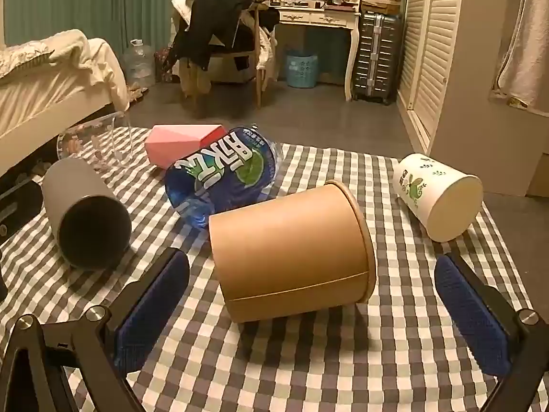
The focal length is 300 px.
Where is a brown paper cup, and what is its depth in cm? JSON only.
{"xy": [301, 252], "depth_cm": 15.3}
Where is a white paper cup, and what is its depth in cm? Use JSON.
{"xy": [442, 195], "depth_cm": 23.2}
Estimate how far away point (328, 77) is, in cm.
256.9
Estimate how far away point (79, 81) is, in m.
1.019
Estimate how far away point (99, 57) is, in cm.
111.5
